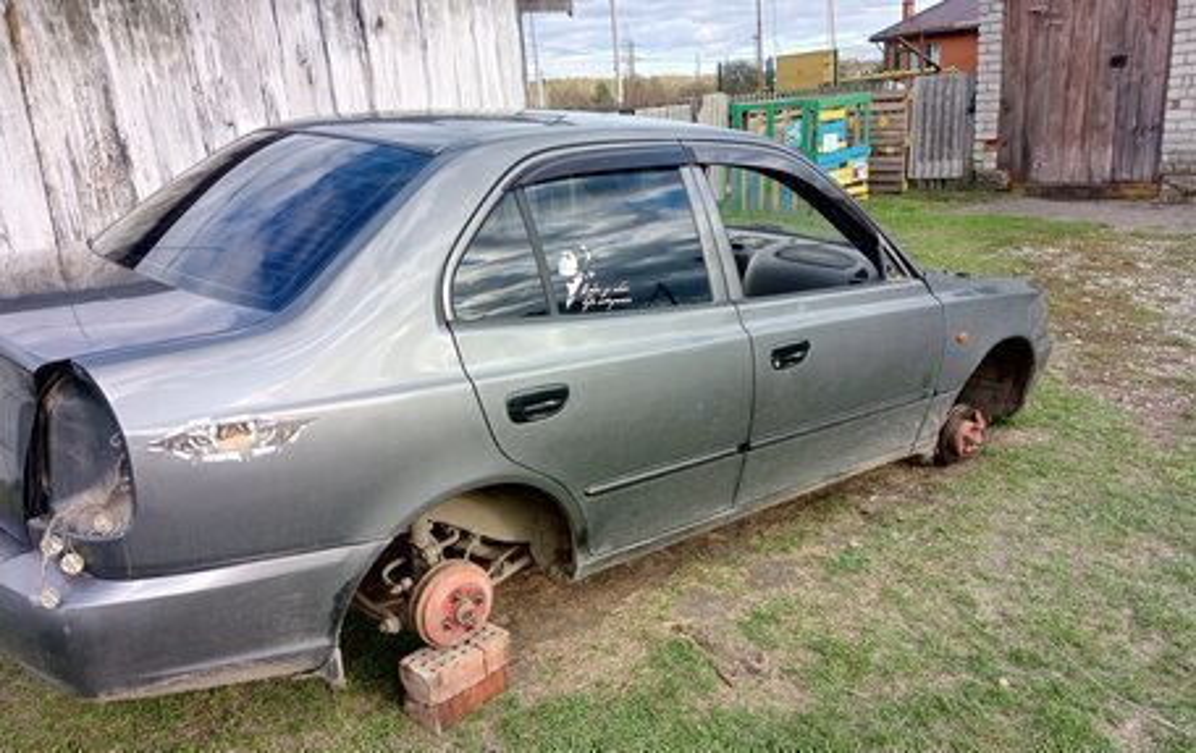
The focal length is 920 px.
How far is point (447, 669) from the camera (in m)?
2.637
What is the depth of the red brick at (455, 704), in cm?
264.5
